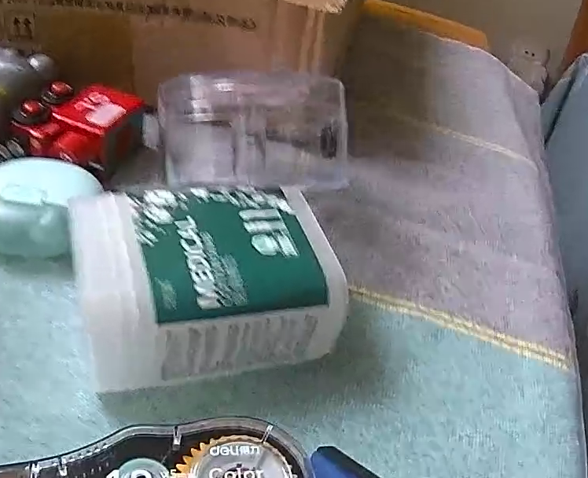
the surface at (x=497, y=23) vs the surface at (x=158, y=354) depth delta:
101.9cm.
the surface at (x=495, y=16) vs the surface at (x=563, y=344) depth delta:
93.3cm.
the surface at (x=172, y=72) vs the surface at (x=203, y=193) depth delta:
8.7cm.
lens-to-surface at (x=226, y=243) distance:
18.4cm.
the surface at (x=158, y=354) → the surface at (x=172, y=72) length:
17.0cm.
Distance (the surface at (x=495, y=16), the surface at (x=497, y=23)):
1.8cm.
the surface at (x=226, y=243) distance from the surface at (x=203, y=193):
2.5cm.
